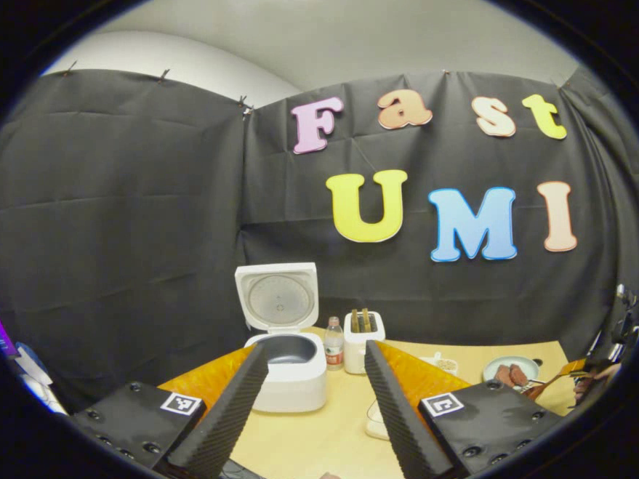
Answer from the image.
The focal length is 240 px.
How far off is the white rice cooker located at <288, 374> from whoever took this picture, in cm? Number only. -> 45.4
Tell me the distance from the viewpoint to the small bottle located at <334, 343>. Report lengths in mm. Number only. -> 702
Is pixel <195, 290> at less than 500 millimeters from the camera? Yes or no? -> no
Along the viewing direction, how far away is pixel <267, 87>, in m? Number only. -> 2.180
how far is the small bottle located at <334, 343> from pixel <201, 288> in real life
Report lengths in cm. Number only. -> 69.6
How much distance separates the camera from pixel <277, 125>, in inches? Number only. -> 47.6
